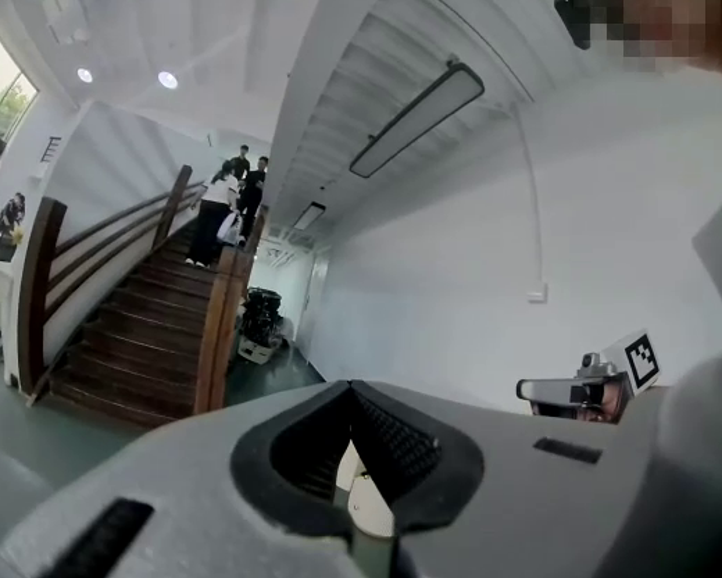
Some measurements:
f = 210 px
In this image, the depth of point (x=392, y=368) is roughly 1.67 m.
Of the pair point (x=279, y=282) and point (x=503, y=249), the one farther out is point (x=279, y=282).
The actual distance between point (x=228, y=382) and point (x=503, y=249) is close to 2.82 m.
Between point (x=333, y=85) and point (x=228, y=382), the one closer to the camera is point (x=333, y=85).
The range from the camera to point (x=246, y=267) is 1.07 m.
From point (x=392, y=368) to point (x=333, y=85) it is 2.22 m.
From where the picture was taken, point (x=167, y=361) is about 1.30 m away.
